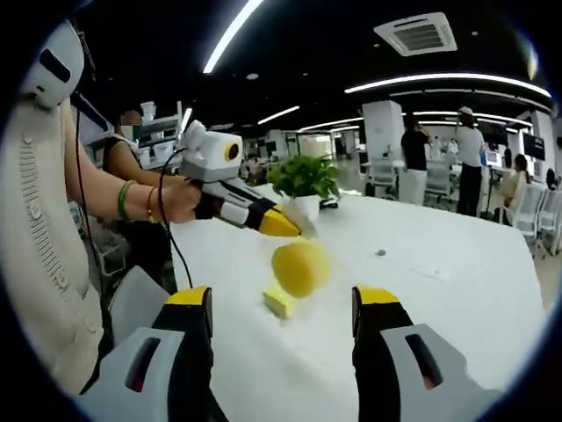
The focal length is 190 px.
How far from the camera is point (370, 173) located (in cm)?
354.8

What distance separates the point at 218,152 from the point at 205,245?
0.670 m

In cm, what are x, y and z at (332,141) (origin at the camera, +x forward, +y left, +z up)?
(547.4, -159.4, 211.2)

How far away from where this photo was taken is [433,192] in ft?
7.617

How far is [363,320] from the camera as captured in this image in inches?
2.62

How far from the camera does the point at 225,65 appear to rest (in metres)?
2.442

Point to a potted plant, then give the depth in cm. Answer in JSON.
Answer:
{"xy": [305, 178], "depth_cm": 82.5}

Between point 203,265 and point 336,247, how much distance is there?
0.493 metres

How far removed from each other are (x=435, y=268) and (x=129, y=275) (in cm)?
81.9

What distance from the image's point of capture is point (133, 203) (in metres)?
0.233

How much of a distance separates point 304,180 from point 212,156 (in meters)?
0.623

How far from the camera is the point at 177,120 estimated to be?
194.5cm

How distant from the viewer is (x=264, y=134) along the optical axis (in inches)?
230.54

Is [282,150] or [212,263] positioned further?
[282,150]

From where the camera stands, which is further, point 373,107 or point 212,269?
point 373,107

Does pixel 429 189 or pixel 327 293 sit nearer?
pixel 327 293

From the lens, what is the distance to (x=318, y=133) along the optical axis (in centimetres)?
549.0

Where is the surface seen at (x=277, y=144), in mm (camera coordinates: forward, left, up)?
(5818, 139, 2090)

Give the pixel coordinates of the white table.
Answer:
[439, 290]

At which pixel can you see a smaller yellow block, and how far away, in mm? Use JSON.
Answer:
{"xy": [279, 302], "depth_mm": 369}
